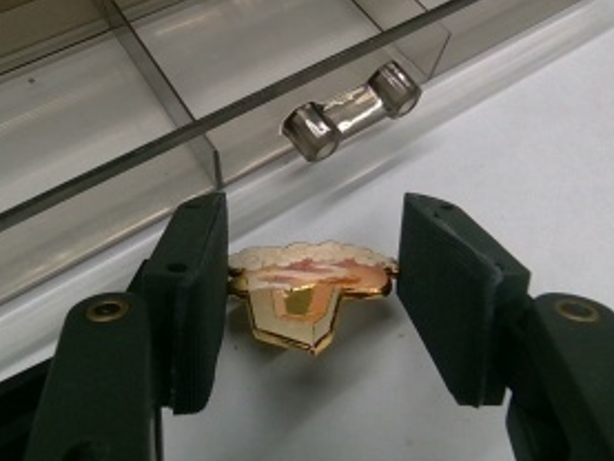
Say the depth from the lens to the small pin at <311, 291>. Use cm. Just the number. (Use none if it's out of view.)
8.8

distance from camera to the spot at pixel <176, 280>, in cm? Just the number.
7.3

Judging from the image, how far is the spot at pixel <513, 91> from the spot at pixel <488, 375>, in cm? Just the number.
9.8

